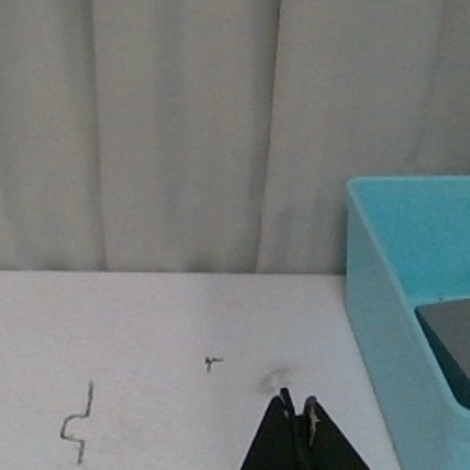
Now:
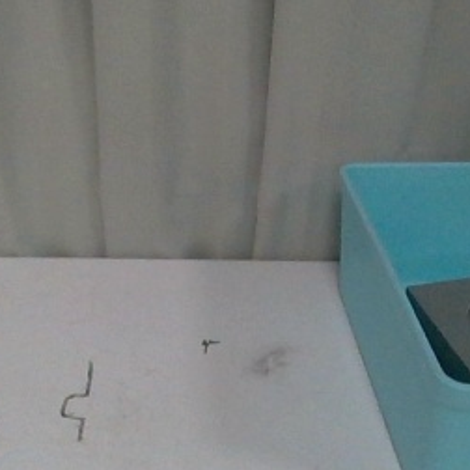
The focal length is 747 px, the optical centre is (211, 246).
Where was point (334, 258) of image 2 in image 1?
[340, 272]
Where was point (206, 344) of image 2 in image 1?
[209, 361]
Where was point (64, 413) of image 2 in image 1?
[64, 434]
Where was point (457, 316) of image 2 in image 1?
[469, 337]
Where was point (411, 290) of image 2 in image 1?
[420, 310]
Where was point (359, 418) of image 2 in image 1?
[366, 440]
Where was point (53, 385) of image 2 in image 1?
[52, 405]
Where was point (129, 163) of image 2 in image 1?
[131, 176]
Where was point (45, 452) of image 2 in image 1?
out of view
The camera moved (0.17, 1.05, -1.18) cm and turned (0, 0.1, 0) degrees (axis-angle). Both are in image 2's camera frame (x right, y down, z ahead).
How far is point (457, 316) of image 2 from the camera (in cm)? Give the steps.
Same point in image 1: (469, 337)
Lens distortion: small
Corrected for the turn = (469, 337) rotated by (0, -0.1, 0) degrees = (468, 337)
Parallax in y = 337 - 316 = 21 px
Pixels from centre = 337 - 246 = 91 px
Depth = (focal length × move down - pixels from centre × move ahead) / parallax = (747 × 1.05 - 91 × (-1.18)) / 21 = (784.35 - (-107.38)) / 21 = 891.73 / 21 = 42.5 cm
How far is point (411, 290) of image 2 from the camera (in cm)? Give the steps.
Same point in image 1: (420, 310)
Lens distortion: small
Corrected for the turn = (420, 310) rotated by (0, -0.1, 0) degrees = (419, 310)
Parallax in y = 310 - 290 = 20 px
Pixels from centre = 310 - 246 = 64 px
Depth = (focal length × move down - pixels from centre × move ahead) / parallax = (747 × 1.05 - 64 × (-1.18)) / 20 = (784.35 - (-75.52)) / 20 = 859.87 / 20 = 43.0 cm
